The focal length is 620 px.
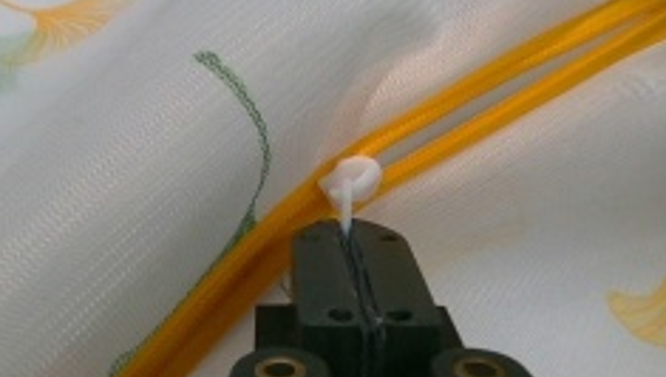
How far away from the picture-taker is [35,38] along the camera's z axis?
0.605ft

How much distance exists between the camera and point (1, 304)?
0.084 meters

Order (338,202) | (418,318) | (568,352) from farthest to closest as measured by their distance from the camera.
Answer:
(568,352)
(338,202)
(418,318)

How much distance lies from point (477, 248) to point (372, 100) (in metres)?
0.034

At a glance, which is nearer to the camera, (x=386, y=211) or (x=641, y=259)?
(x=386, y=211)

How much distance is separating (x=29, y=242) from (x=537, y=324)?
0.093m

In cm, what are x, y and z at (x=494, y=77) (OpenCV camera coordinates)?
(2.8, -1.9, 11.3)

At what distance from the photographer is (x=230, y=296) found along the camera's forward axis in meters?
0.099

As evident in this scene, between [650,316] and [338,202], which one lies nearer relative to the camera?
[338,202]

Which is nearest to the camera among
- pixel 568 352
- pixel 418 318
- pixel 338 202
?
pixel 418 318

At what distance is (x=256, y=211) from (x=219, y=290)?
0.014 meters

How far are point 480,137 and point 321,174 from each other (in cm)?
2.9

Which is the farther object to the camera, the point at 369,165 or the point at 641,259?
the point at 641,259

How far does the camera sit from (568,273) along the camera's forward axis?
124 millimetres

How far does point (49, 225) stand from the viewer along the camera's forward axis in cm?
8.7

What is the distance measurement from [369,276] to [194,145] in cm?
4.0

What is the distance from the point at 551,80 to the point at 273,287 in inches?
2.46

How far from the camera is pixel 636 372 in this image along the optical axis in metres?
0.131

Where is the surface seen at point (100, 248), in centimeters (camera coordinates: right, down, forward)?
(-3.4, 0.9, 8.7)

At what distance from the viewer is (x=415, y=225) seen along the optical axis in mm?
110

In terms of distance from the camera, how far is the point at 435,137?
11.0cm

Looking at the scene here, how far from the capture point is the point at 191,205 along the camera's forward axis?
0.313ft

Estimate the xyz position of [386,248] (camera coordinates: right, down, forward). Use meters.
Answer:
(0.008, 0.009, 0.092)
